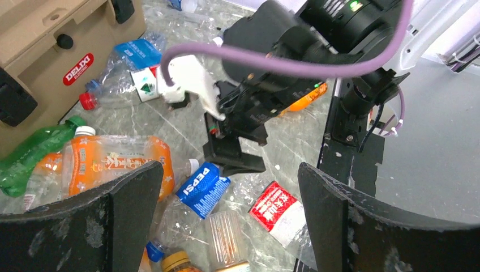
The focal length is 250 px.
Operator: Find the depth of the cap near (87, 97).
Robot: 452 mm from the camera.
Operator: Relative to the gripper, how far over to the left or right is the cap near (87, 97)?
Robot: From here, 280 mm left.
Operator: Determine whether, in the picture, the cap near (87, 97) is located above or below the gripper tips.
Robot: In the picture, the cap near (87, 97) is above the gripper tips.
